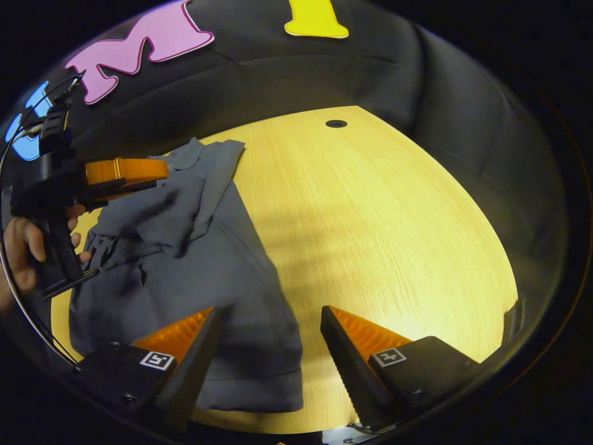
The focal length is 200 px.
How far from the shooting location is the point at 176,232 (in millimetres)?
218

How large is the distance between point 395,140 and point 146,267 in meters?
0.55

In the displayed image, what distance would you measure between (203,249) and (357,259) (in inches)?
7.86

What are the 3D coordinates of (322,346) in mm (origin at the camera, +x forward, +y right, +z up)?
(157, 31, -135)

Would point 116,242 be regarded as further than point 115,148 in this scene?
No

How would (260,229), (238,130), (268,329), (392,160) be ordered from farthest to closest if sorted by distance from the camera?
(238,130) > (392,160) > (260,229) > (268,329)

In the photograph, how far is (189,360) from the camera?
63mm

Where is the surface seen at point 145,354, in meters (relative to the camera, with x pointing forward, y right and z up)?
(0.050, -0.066, -0.070)

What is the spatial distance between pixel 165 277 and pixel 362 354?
26.3 centimetres

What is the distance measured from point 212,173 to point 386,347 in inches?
14.27

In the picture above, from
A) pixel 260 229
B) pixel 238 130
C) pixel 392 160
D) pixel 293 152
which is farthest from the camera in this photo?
pixel 238 130

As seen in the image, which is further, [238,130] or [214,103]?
[238,130]

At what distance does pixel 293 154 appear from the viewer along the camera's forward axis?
36.7 cm

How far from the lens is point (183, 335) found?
3.36 inches

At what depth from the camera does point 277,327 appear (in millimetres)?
172

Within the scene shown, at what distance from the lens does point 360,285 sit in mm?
193

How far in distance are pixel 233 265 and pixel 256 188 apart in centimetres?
15.3

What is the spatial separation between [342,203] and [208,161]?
12.16 inches

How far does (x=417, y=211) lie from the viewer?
0.24 meters

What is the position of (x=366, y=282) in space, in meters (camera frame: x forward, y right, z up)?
(0.194, 0.077, -0.071)

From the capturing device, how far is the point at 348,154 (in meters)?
0.34

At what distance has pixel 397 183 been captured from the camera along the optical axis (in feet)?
0.91

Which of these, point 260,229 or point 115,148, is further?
point 115,148
